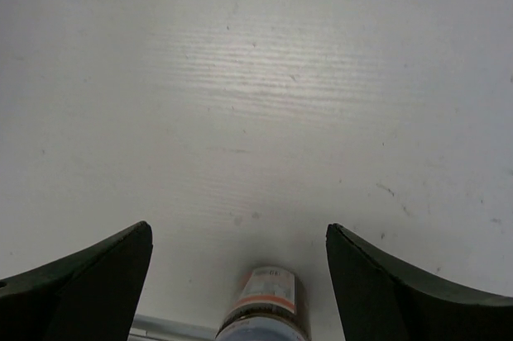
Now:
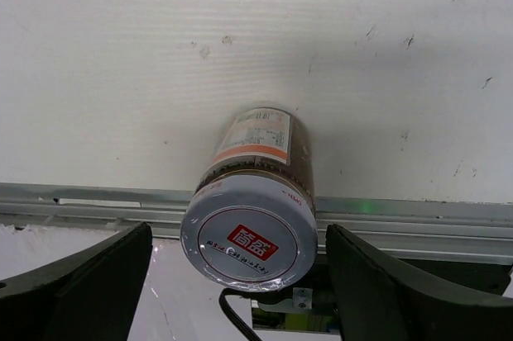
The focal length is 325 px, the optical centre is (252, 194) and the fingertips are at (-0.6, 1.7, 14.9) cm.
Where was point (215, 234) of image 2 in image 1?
out of view
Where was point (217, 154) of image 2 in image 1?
[240, 299]
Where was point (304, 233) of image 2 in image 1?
out of view
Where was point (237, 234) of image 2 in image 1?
out of view
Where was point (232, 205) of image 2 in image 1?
[254, 339]
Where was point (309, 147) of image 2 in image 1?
[307, 303]
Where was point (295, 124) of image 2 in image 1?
[298, 283]
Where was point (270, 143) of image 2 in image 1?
[281, 295]
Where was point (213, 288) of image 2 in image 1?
out of view
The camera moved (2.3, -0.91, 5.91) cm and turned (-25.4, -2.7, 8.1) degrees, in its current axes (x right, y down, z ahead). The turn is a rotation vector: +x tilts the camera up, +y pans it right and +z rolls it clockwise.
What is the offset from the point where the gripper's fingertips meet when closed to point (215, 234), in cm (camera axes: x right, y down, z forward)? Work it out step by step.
Match in image 1: out of view, so can't triangulate
Estimated depth ≈ 13.9 cm
Right of the camera = (x − centre x) × depth ÷ focal length = (215 − 252) × 13.9 ÷ 325 = -1.6 cm
Down from the camera = (y − centre y) × depth ÷ focal length = (234 − 194) × 13.9 ÷ 325 = 1.7 cm
Offset = (right, down, depth) − fingertips = (-1.6, 1.7, 13.9) − (-0.6, 1.7, 14.9) = (-1.0, 0.0, -1.0) cm
Between the fingers? yes
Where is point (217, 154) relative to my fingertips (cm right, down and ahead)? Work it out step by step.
Match in image 1: (240, 299)
Lens distortion: small
Corrected for the turn = (240, 299) rotated by (25.4, 2.7, -8.1) degrees = (260, 151)
Shift in x = 260 − 217 = 43 px
Pixels from centre = 260 − 252 = 8 px
Depth = (focal length × move right − pixels from centre × move ahead) ÷ shift = (325 × 2.3 − 8 × 5.91) ÷ 43 = (747.5 − 47.28) ÷ 43 = 700.22 ÷ 43 = 16.3 cm
Right of the camera = (x − centre x) × depth ÷ focal length = (217 − 252) × 16.3 ÷ 325 = -1.8 cm
Down from the camera = (y − centre y) × depth ÷ focal length = (154 − 194) × 16.3 ÷ 325 = -2.0 cm
Offset = (right, down, depth) − fingertips = (-1.8, -2.0, 16.3) − (-0.6, 1.7, 14.9) = (-1.2, -3.7, 1.4) cm
Between the fingers? no
